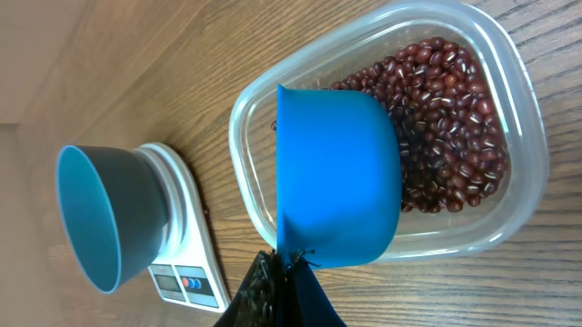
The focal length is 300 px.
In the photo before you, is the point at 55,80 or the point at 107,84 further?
the point at 55,80

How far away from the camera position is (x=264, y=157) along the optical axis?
21.1 centimetres

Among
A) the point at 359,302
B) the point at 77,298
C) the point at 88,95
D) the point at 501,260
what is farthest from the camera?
the point at 77,298

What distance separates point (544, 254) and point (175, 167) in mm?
329

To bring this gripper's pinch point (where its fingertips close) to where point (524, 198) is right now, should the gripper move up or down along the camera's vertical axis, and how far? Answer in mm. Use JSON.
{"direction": "up", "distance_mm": 21}

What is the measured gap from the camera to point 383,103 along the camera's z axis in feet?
0.552

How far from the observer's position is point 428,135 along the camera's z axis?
0.155 m

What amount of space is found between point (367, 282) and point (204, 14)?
11.81 inches

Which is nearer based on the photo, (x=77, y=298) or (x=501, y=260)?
(x=501, y=260)

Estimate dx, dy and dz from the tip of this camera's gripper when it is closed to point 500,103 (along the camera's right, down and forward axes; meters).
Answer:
(0.081, -0.057, 0.016)

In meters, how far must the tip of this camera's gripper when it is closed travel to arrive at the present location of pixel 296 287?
0.026

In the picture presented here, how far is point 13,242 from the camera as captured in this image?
86.5 cm

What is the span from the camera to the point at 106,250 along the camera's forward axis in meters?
0.379

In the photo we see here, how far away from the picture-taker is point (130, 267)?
296 millimetres

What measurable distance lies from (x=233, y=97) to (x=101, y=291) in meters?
0.261

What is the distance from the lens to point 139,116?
0.419m

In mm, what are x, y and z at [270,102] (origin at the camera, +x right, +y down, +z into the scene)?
(-11, -39, 191)

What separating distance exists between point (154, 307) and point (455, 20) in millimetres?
563

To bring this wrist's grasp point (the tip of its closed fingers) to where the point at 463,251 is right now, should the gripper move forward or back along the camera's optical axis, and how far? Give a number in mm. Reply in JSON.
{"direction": "forward", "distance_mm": 28}

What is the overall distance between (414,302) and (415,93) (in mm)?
154

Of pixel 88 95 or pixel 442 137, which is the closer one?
pixel 442 137

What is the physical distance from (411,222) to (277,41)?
7.09 inches

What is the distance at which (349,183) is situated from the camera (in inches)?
4.21

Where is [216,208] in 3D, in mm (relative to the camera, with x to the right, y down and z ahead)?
(-83, 54, 342)

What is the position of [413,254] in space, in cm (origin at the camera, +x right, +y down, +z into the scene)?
(5.8, 4.3, 13.5)

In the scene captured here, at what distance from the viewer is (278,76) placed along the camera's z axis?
0.169 meters

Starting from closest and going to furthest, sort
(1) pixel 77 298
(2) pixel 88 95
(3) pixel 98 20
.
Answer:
(3) pixel 98 20
(2) pixel 88 95
(1) pixel 77 298
